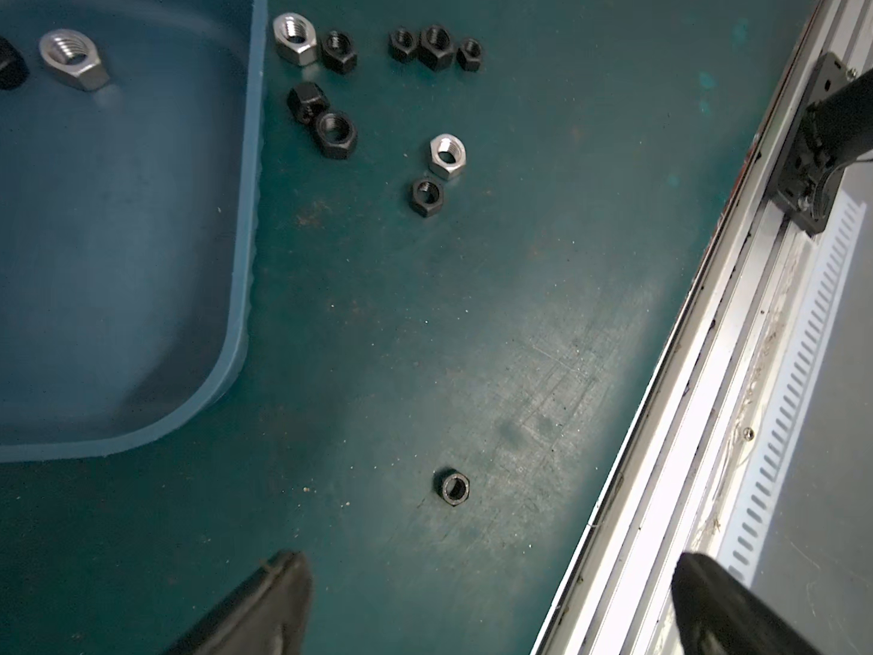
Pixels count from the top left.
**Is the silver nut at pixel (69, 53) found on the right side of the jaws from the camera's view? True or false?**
false

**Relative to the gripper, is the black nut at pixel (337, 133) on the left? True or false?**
true

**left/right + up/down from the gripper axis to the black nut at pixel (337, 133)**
9.8 cm left, then 8.7 cm up

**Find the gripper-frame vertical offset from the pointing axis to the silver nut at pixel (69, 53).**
12.2 cm up

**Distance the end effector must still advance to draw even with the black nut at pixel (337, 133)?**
22.3 cm

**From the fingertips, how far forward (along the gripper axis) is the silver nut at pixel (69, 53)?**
19.0 cm

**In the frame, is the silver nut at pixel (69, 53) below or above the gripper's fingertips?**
above

